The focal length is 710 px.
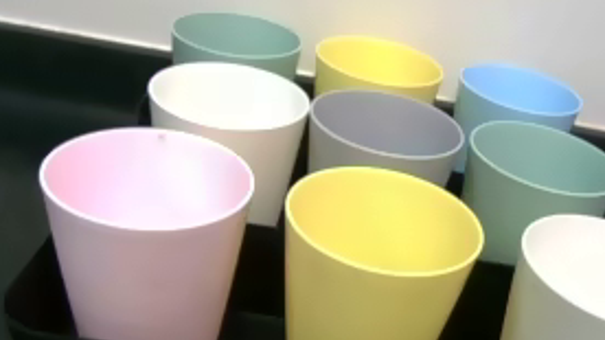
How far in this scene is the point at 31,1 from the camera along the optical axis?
1.647 feet

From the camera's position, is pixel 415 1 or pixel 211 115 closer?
pixel 211 115

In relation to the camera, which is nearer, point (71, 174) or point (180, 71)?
point (71, 174)

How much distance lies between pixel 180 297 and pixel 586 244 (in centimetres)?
16.2

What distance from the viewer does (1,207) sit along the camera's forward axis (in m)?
0.400

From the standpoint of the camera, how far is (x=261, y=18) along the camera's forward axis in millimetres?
460

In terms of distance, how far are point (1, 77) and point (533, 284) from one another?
1.309 ft

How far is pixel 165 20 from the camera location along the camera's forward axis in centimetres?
50.1

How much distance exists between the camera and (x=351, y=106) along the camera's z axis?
382mm

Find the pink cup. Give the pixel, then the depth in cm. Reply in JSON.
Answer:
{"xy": [150, 242], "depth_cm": 24.7}

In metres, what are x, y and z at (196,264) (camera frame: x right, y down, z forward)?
(-0.038, 0.035, 0.262)

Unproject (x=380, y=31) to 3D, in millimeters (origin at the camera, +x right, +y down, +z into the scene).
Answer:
(55, -93, 494)

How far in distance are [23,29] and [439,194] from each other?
32.6cm

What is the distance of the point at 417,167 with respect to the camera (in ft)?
1.077

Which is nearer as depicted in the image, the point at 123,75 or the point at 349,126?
the point at 349,126

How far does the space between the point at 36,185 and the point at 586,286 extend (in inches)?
12.02

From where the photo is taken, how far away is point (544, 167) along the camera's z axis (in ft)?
1.232

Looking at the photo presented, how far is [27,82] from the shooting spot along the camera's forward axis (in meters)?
0.510
